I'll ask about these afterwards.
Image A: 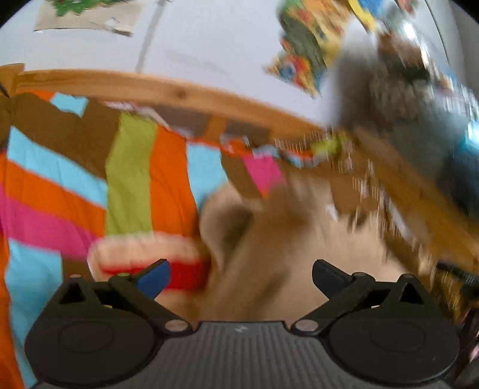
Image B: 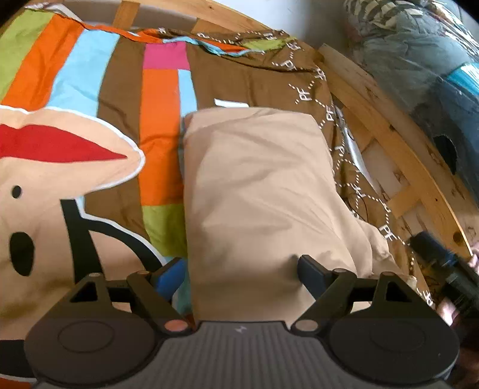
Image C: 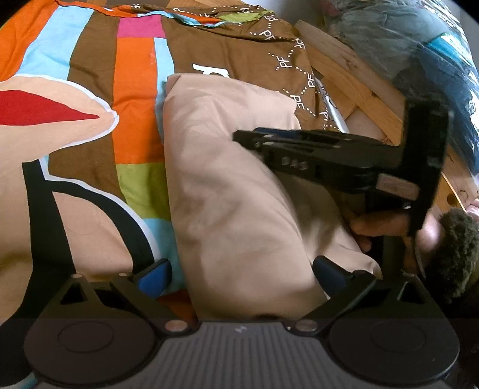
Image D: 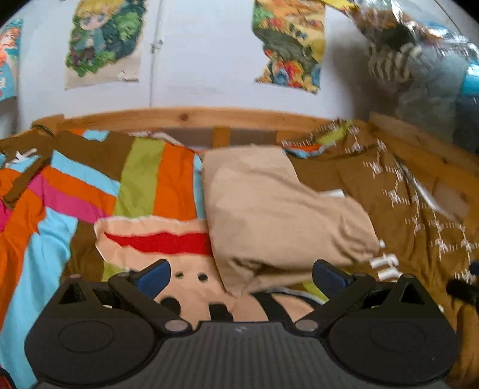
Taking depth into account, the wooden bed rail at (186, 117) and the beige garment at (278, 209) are 38.0 centimetres apart.
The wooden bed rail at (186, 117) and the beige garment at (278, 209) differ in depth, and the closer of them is the beige garment.
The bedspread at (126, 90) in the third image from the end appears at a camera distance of 26.0 centimetres.
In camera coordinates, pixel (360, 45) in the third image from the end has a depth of 40.0 centimetres.
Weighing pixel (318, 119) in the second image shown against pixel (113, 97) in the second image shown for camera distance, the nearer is pixel (113, 97) in the second image shown.
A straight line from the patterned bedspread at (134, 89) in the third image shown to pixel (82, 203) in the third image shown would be 16.8 centimetres long.
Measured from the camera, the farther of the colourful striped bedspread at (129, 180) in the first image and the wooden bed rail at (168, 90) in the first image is the wooden bed rail.
